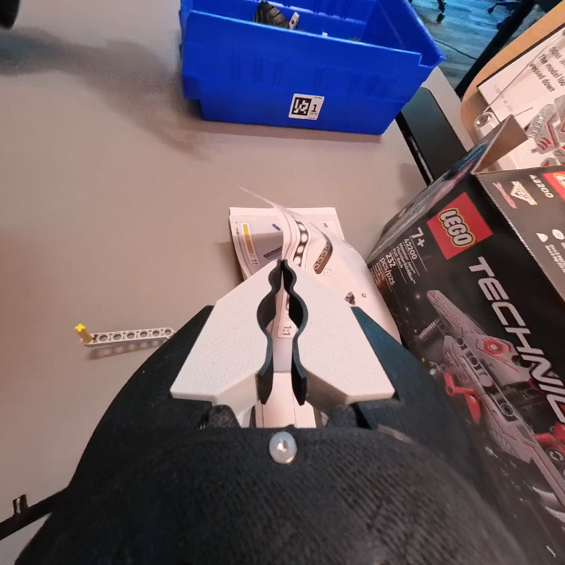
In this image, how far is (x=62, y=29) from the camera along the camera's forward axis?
315 millimetres

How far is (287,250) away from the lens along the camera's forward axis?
0.559 ft

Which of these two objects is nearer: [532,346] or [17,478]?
[532,346]

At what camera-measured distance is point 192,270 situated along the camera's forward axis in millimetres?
224

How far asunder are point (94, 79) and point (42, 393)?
1.171ft

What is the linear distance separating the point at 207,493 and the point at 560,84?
0.360 meters

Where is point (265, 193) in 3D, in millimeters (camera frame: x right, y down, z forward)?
(-20, -105, 278)

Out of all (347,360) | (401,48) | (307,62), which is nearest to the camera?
(347,360)

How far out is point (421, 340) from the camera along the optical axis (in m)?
0.186

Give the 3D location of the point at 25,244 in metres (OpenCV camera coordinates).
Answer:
(-0.220, -0.033, 0.203)

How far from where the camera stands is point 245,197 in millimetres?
269

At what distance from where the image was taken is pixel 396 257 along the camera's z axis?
0.195 metres

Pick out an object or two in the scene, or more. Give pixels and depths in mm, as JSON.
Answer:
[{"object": "small grey beam", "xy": [131, 336], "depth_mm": 178}, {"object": "booklet", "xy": [305, 244], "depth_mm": 163}, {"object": "black box", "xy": [473, 290], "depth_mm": 141}, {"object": "blue bin", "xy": [290, 70], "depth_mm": 259}]

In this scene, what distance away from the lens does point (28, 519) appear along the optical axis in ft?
0.462

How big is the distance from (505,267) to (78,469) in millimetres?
183

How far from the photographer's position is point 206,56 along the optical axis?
23.6cm

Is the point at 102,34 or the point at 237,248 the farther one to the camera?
the point at 102,34

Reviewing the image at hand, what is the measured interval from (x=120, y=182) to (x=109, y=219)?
4.7cm
